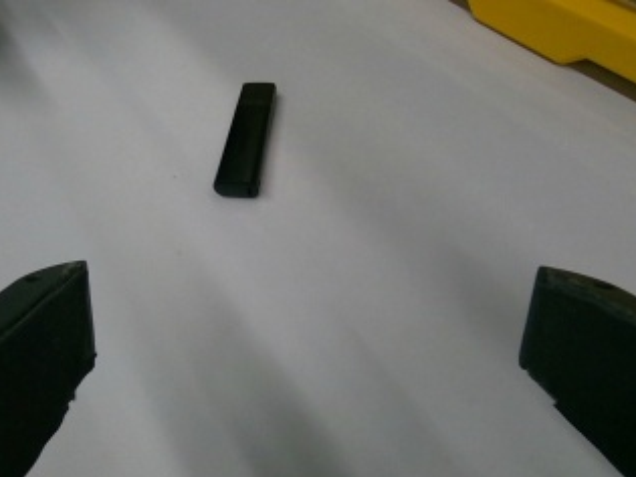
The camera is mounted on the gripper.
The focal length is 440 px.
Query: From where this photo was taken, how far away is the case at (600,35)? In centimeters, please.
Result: The case at (600,35) sits about 17.7 centimeters away.
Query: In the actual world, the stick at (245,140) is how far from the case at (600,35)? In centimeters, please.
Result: Looks like 15.1 centimeters.
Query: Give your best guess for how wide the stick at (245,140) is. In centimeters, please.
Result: Somewhere near 1.6 centimeters.
